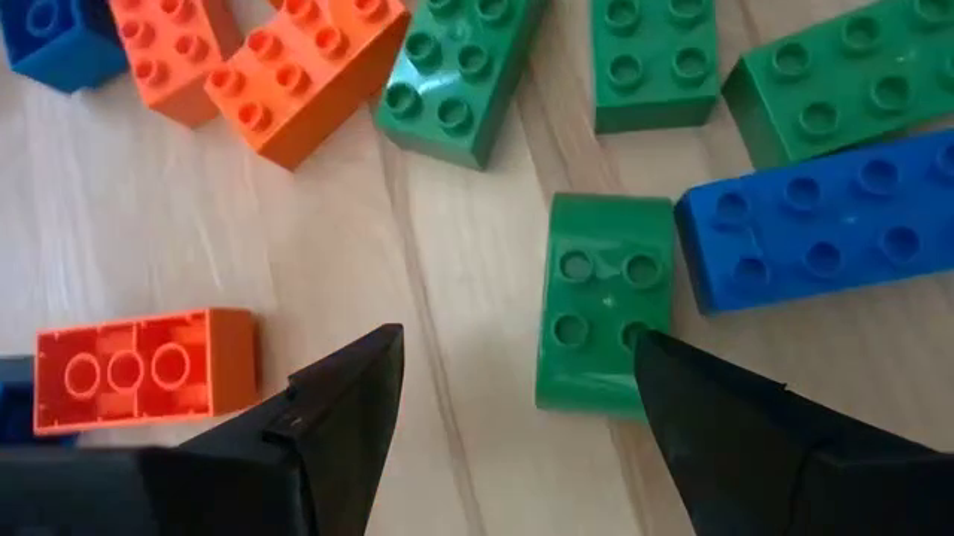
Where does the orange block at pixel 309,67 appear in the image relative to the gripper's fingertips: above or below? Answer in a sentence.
The orange block at pixel 309,67 appears above the gripper's fingertips in the image.

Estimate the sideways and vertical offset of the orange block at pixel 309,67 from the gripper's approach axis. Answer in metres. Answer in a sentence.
The sideways and vertical offset from the gripper's axis to the orange block at pixel 309,67 is 0.063 m left and 0.064 m up.

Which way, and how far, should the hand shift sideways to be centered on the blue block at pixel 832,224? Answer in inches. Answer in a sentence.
Measured sideways from the fingers, the position of the blue block at pixel 832,224 is 2.9 in right.

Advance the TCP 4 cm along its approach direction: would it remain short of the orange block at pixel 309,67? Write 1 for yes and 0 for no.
1

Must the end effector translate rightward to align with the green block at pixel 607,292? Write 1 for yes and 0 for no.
1

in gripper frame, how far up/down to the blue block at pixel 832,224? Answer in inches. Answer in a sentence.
The TCP, moving up or down in the gripper's own frame to center on the blue block at pixel 832,224, needs to go 1.1 in up.

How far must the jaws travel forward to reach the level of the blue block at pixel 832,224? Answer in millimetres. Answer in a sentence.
Ignoring sideways offset, the blue block at pixel 832,224 is ahead of the fingertips along the gripper's pointing direction by 14 mm.

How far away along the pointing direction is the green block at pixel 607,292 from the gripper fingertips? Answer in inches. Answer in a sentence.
Along where the gripper points, the separation between its tips and the green block at pixel 607,292 is 0.7 in.

